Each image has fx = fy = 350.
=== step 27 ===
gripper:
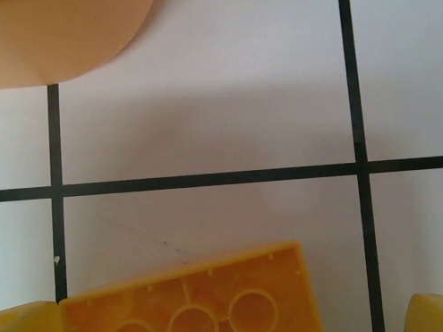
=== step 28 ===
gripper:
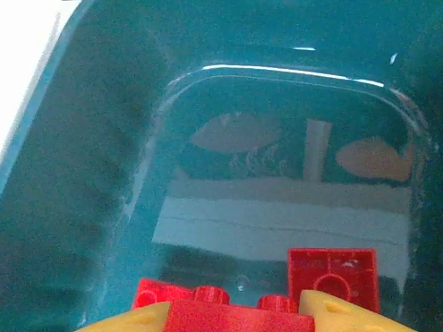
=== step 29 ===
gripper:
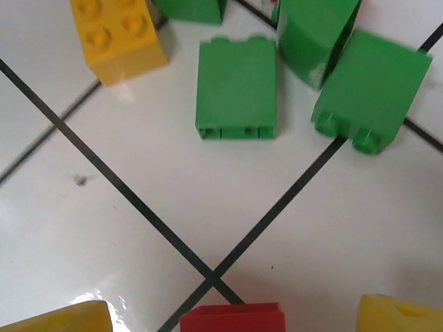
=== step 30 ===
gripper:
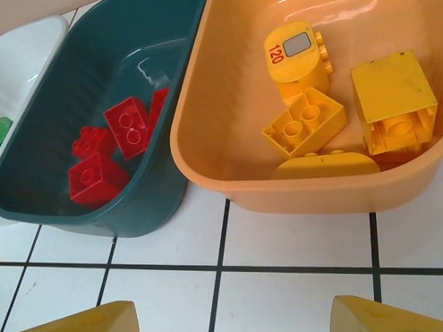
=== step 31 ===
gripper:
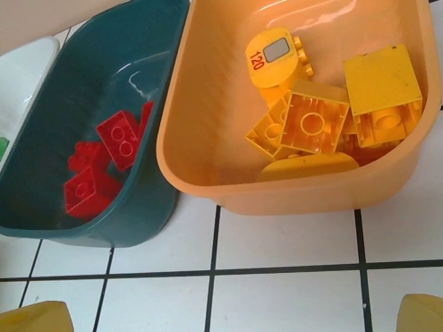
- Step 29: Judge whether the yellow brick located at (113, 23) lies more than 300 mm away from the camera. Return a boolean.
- false
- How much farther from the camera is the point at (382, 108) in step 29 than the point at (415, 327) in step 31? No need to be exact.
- 50 mm
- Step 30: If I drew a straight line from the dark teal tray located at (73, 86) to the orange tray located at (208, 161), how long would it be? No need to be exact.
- 196 mm
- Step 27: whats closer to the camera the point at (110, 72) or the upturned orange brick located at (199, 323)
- the upturned orange brick located at (199, 323)
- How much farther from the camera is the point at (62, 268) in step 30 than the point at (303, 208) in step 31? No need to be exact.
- 83 mm
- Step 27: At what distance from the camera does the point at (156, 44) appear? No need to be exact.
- 121 mm
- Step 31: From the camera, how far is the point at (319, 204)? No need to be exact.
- 205 mm
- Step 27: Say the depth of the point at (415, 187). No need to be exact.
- 112 mm
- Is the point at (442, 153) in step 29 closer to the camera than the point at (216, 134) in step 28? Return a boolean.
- true
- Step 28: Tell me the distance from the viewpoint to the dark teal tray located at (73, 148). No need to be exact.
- 147 mm
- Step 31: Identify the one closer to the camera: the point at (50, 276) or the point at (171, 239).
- the point at (171, 239)
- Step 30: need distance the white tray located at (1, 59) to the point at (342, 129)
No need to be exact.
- 435 mm
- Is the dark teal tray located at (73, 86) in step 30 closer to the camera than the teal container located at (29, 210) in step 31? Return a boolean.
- false
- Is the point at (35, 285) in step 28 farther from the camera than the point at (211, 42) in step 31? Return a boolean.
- false
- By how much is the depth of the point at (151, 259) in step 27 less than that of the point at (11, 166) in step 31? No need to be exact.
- 205 mm
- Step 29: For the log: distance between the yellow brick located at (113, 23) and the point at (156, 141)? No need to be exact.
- 53 mm
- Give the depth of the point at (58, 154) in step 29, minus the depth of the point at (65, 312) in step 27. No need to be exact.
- 71 mm
